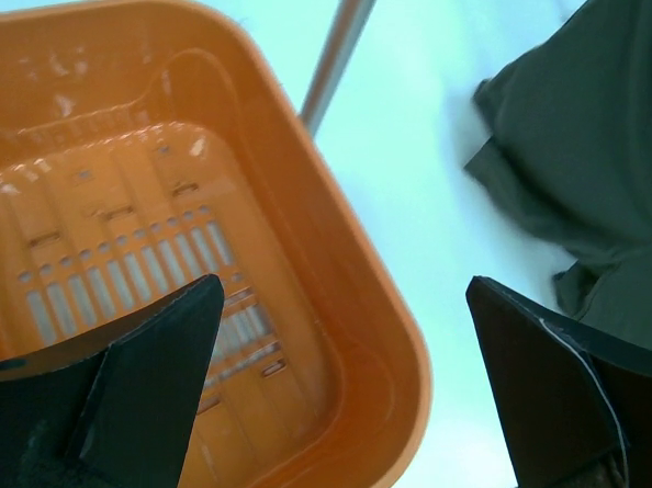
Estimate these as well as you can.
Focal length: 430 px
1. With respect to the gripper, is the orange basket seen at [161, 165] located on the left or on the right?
My answer: left.
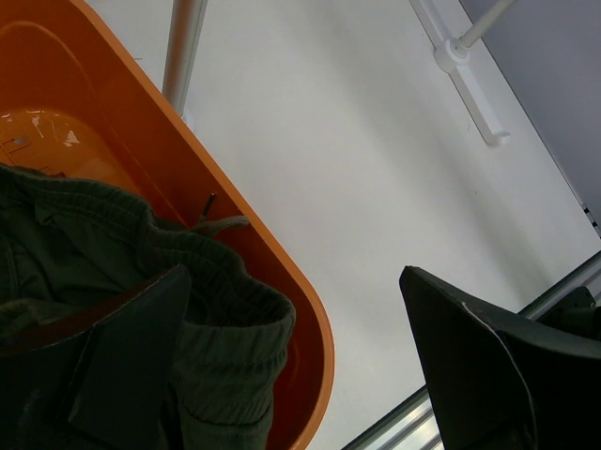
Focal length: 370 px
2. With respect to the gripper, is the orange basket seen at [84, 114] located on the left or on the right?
My answer: left.
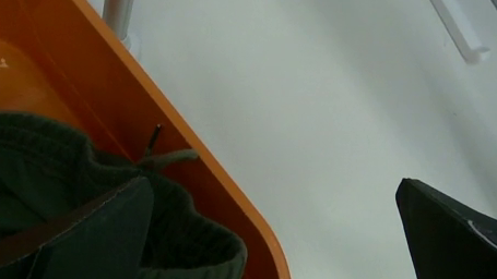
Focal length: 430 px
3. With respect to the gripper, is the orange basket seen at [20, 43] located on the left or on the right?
My answer: left.
